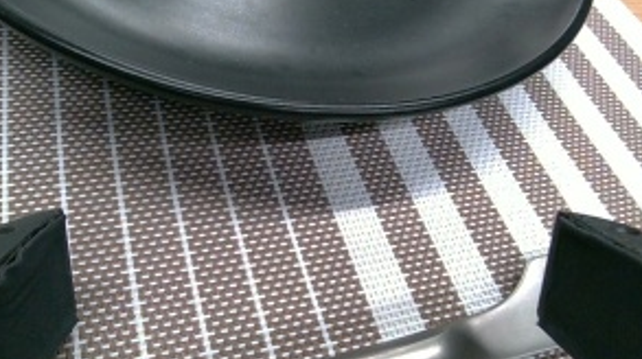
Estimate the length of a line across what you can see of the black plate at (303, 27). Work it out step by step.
True size ≈ 14.3 cm
Edge pixels: (16, 27), (579, 27)
Size in the image = 579 - 16 = 563 px
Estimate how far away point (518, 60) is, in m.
0.12
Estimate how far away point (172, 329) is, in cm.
10.0
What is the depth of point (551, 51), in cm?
12.2
